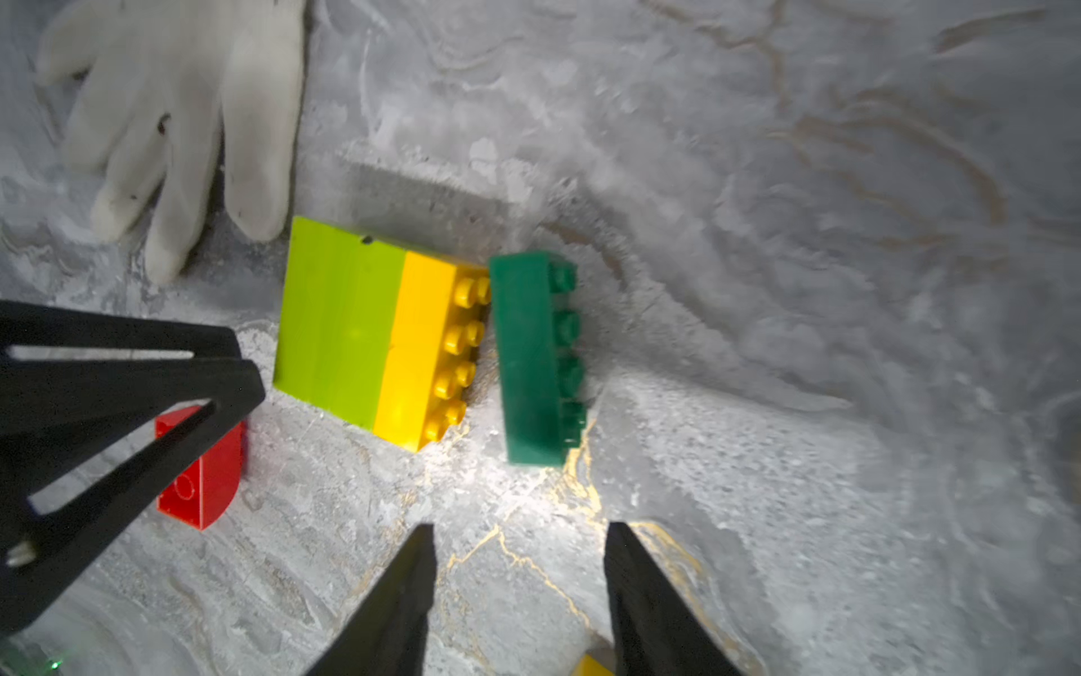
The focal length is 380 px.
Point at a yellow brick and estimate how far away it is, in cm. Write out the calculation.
Pixel: (437, 329)
Edge pixels: (412, 451), (451, 262)
Size in the image = sqrt((451 - 412)^2 + (451 - 262)^2) = 193 px
Actual size: about 6.2 cm
Depth = focal length * actual size / size in the image = 380 * 6.2 / 193 = 12.2 cm
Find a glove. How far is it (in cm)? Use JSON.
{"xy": [193, 64], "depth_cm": 16.8}
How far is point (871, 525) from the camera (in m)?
0.126
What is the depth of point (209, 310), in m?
0.194
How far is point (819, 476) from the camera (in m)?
0.128
